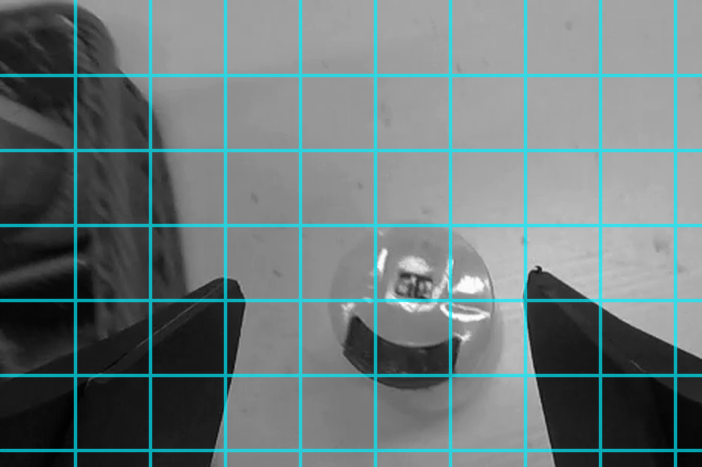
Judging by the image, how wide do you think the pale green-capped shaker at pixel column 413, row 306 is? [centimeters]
4.6 centimetres
